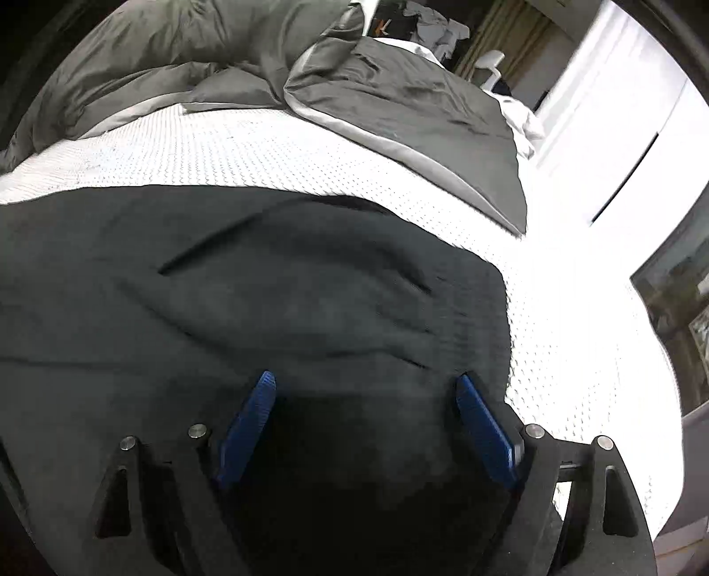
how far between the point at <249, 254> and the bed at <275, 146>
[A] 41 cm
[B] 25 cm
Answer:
B
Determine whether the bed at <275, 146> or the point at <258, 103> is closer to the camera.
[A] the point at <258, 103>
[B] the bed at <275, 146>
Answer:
B
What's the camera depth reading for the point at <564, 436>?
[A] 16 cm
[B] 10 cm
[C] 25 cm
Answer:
A
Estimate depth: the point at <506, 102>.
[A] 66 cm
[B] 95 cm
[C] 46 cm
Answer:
B
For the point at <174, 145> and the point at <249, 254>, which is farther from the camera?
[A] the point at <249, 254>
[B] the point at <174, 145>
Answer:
B
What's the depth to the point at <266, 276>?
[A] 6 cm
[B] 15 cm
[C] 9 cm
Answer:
B
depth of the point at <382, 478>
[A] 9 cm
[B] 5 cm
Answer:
A
